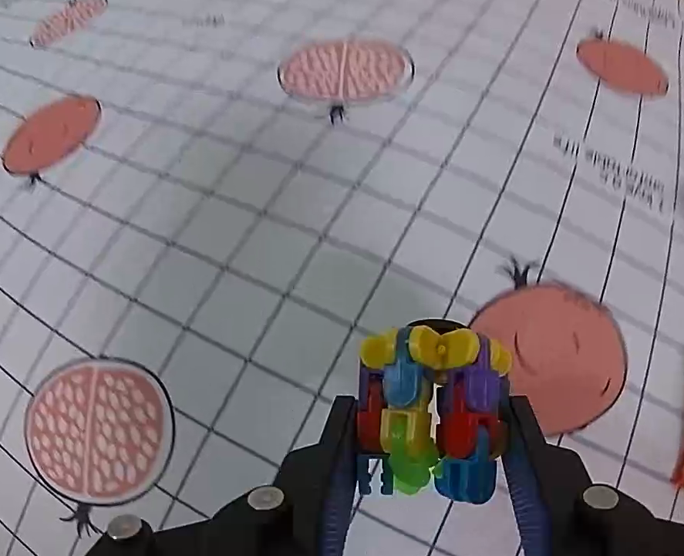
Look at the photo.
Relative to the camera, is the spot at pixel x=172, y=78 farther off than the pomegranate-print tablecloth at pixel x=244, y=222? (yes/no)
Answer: Yes.
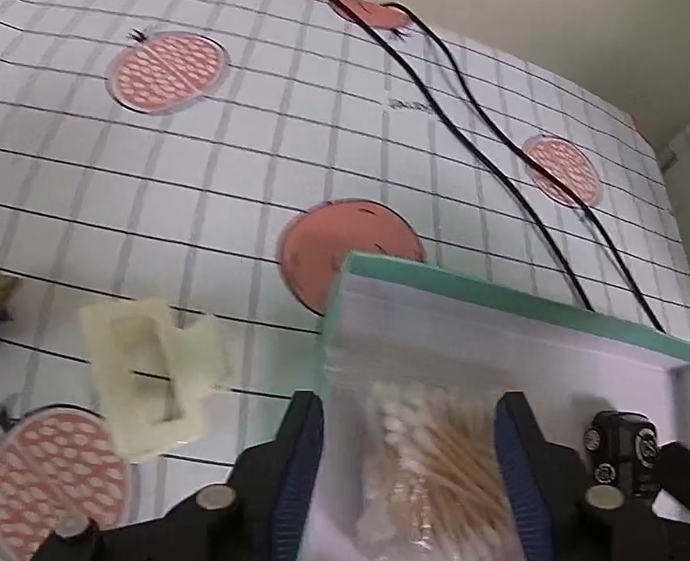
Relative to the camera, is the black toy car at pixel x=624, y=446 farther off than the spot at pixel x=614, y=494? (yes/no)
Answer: Yes.
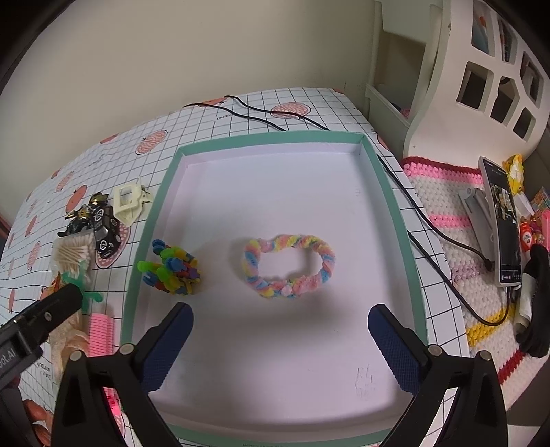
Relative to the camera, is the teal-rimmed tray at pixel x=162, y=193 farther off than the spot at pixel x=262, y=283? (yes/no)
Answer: Yes.
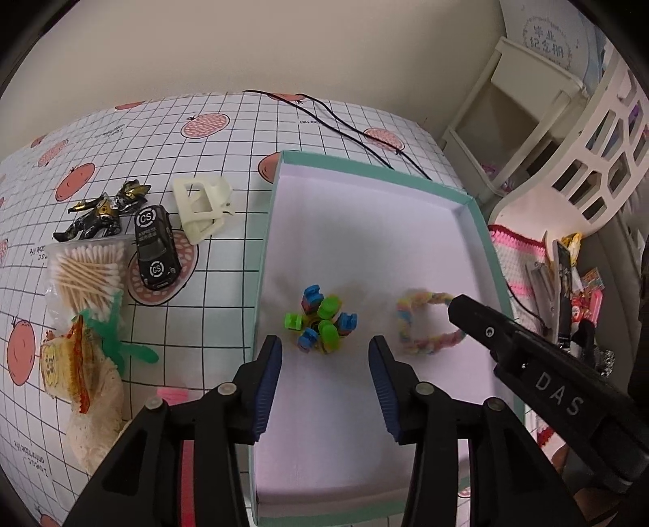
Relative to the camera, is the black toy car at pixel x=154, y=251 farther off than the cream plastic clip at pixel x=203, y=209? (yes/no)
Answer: No.
